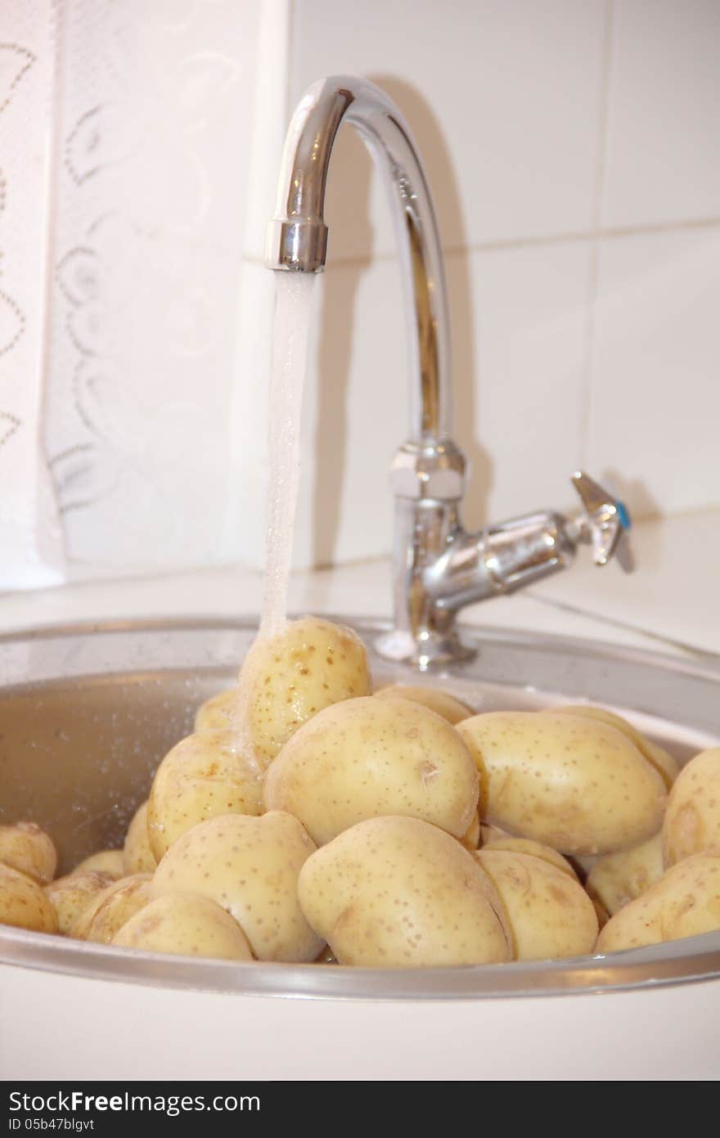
Check the photo: how much farther is the chrome faucet at (429, 444) than the raw potato at (375, 768)?
A. 218 millimetres
B. 100 millimetres
A
What's the distance to the curved faucet spout from the camera position?
A. 2215 millimetres
B. 9942 millimetres
C. 1046 millimetres
D. 4693 millimetres
C
Camera-wise, pixel (204, 152) or pixel (314, 694), which is closer?
A. pixel (314, 694)
B. pixel (204, 152)
A
Camera distance of pixel (545, 125)?
A. 2295 millimetres
B. 1268 millimetres
B
